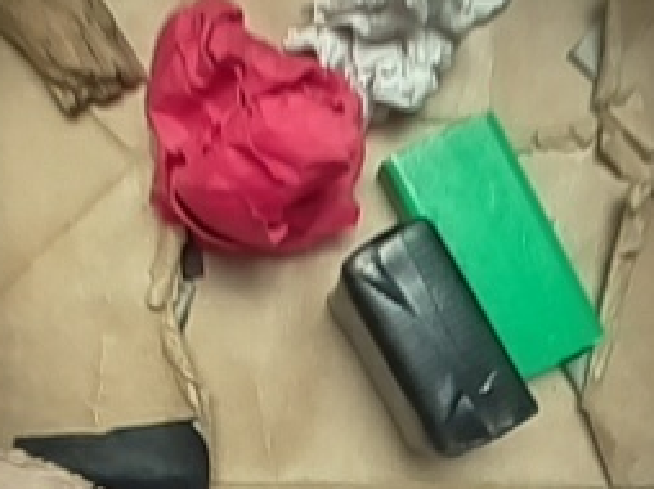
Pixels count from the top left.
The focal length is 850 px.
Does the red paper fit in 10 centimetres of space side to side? Yes.
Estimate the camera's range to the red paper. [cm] Approximately 15.7 centimetres.
